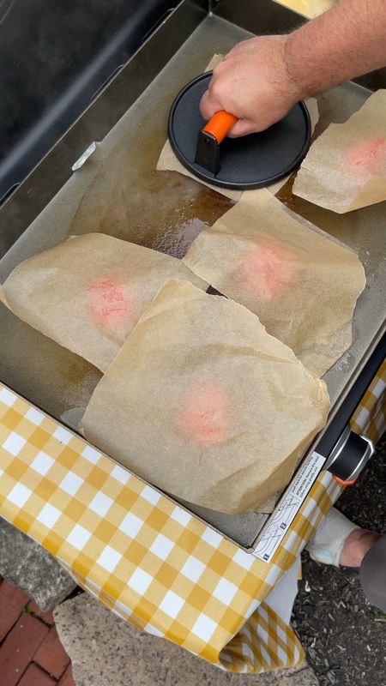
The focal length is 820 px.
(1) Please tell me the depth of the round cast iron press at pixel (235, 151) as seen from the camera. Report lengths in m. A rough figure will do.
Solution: Its depth is about 1.04 m.
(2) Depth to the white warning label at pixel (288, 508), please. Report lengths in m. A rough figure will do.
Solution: 1.01 m, roughly.
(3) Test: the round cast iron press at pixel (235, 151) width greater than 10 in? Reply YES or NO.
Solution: NO.
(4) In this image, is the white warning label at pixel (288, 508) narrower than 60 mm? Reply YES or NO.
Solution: YES.
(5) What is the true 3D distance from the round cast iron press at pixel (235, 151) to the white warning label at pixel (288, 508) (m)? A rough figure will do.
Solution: About 0.45 m apart.
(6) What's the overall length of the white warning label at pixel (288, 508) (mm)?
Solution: Roughly 148 mm.
